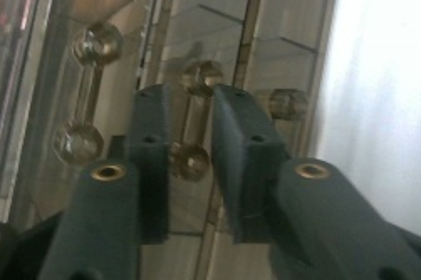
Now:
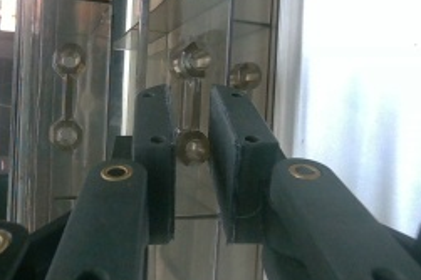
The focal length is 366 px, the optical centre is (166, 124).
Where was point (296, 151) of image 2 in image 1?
hidden
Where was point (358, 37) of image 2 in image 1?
out of view
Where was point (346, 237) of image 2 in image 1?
on the gripper
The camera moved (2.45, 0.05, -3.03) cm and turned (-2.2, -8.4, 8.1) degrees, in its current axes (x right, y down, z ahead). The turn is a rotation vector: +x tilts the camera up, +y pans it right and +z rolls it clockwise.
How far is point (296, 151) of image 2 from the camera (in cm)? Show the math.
Match in image 1: hidden, so can't triangulate
Estimated depth ~ 14.4 cm
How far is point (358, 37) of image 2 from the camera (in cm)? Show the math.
Match in image 1: out of view, so can't triangulate
Estimated depth ~ 11.7 cm
